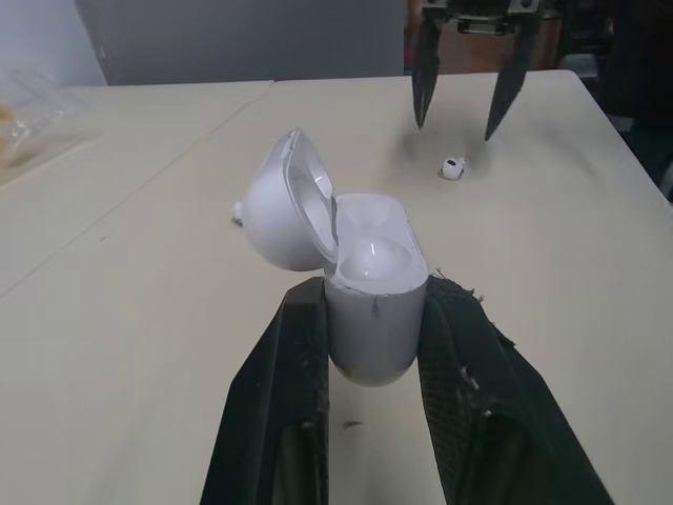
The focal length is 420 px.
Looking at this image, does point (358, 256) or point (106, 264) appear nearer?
point (358, 256)

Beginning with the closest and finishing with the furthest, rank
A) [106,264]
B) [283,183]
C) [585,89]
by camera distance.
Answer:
[283,183] → [106,264] → [585,89]

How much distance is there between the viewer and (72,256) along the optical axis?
0.289 meters

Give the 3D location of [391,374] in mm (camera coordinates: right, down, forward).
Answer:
(12, 25, 86)

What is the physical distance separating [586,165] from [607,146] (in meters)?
0.047

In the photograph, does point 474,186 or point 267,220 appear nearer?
point 267,220

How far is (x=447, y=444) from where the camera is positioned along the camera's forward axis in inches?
2.74

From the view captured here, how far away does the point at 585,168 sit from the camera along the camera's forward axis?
321mm

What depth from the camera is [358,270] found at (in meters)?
0.080

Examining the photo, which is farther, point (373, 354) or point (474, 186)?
point (474, 186)

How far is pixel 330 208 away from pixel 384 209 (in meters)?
0.016

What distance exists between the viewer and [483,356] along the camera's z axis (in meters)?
0.066

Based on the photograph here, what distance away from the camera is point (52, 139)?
48.0 centimetres

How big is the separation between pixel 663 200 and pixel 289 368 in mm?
326

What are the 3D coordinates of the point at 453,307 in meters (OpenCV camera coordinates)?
(0.022, 0.010, 0.076)

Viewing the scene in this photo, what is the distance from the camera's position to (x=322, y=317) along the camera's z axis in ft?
0.246

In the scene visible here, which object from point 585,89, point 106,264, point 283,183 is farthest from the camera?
point 585,89

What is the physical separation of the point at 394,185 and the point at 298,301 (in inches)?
9.85

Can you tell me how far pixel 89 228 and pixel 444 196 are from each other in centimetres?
27.3

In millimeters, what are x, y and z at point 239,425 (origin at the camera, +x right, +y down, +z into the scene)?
(-14, 25, 60)

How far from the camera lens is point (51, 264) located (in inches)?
11.14

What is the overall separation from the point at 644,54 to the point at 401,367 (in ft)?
3.113

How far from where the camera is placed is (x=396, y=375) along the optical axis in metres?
0.088
